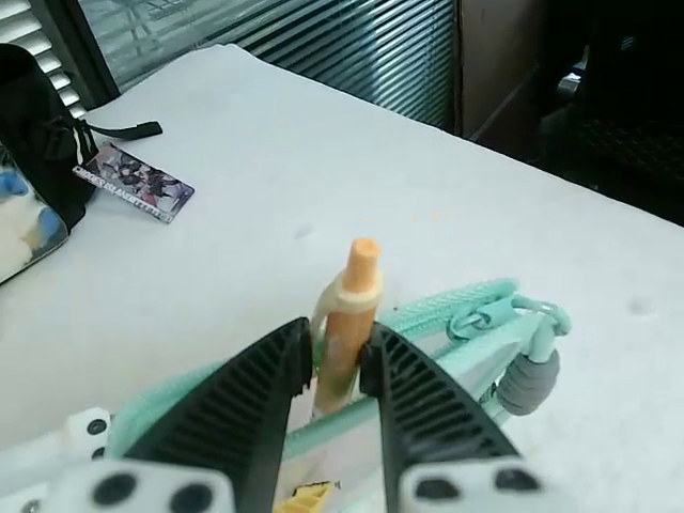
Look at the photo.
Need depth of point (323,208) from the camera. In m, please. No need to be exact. 0.45 m
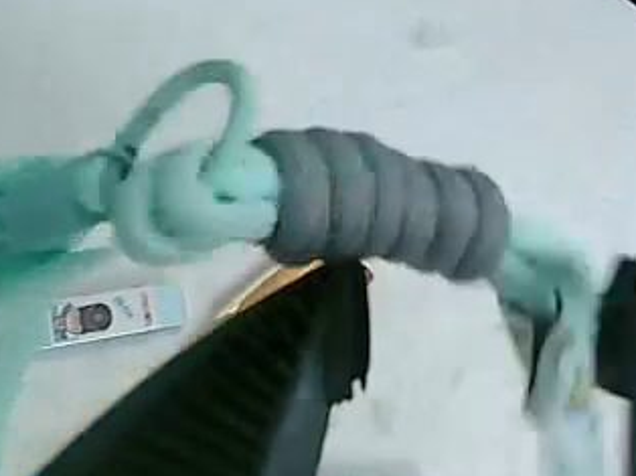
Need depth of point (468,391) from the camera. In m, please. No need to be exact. 0.36 m
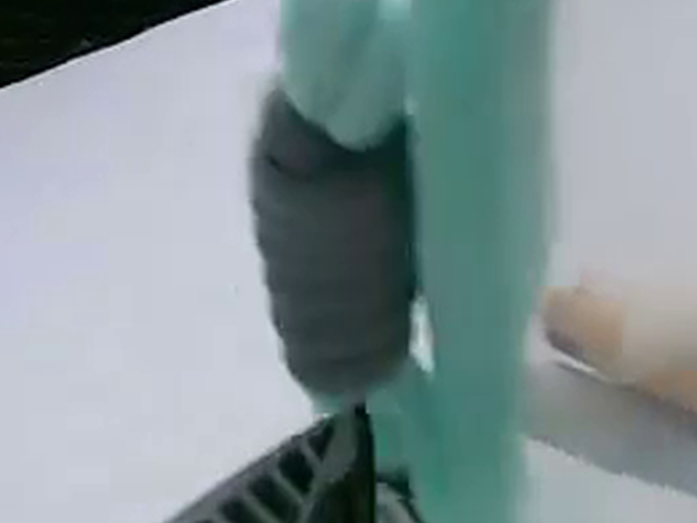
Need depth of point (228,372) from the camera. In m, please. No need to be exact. 0.35 m
